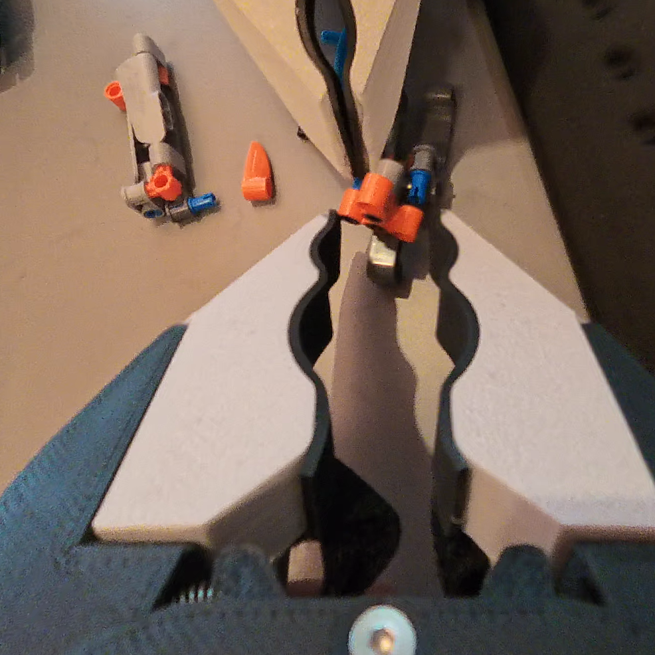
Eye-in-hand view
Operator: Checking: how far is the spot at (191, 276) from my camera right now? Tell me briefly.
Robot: From the lens, the spot at (191, 276) is about 184 millimetres away.
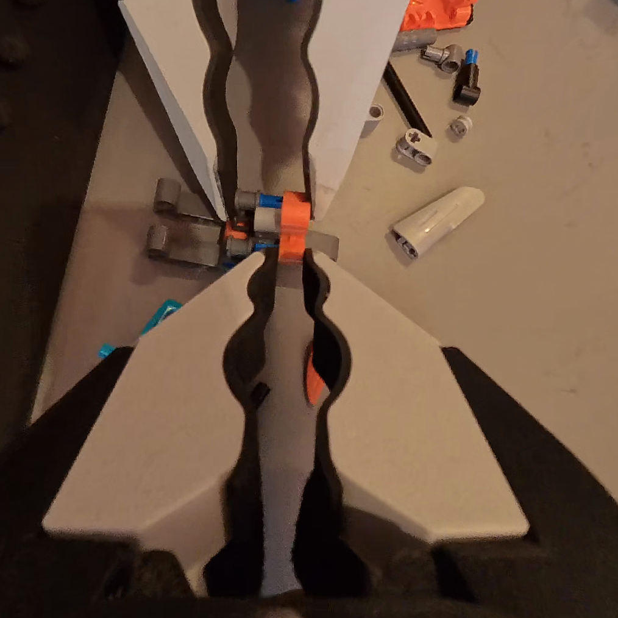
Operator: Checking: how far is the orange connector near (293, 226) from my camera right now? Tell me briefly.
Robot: From the lens, the orange connector near (293, 226) is about 148 millimetres away.
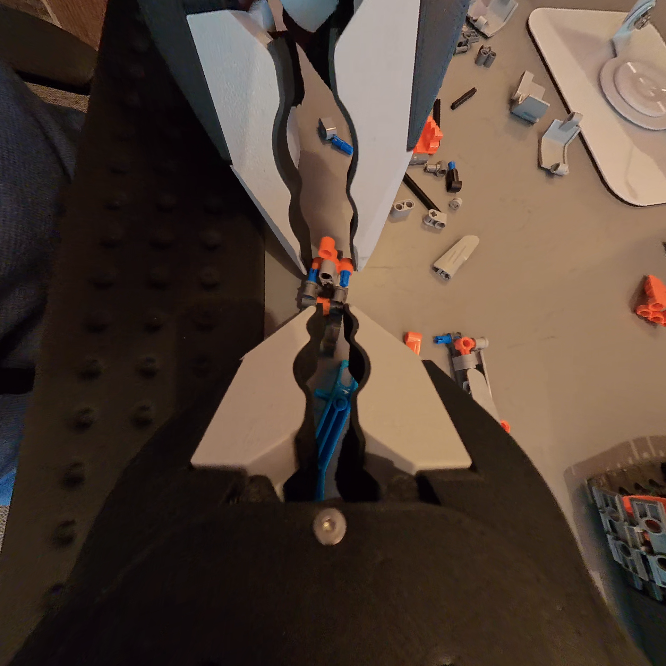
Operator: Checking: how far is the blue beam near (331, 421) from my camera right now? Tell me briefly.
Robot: From the lens, the blue beam near (331, 421) is about 146 millimetres away.
